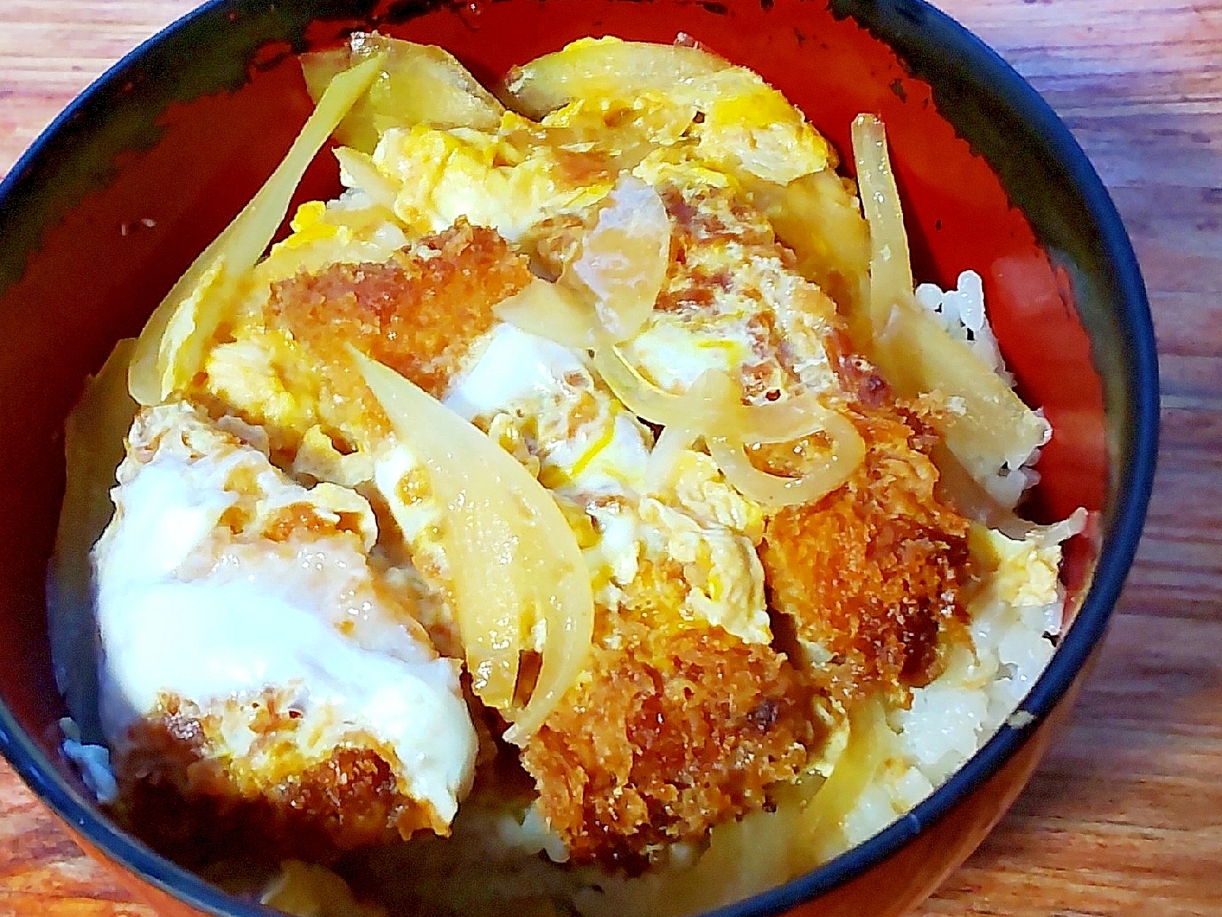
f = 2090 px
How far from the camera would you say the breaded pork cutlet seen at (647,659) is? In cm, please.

22.3 centimeters.

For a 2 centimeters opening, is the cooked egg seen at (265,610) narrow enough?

No.

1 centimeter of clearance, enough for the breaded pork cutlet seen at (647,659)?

No.

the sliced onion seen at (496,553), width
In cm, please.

1.4 centimeters.

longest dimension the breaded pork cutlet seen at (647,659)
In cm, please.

6.9 centimeters.

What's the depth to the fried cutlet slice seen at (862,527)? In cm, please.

22.5 centimeters.

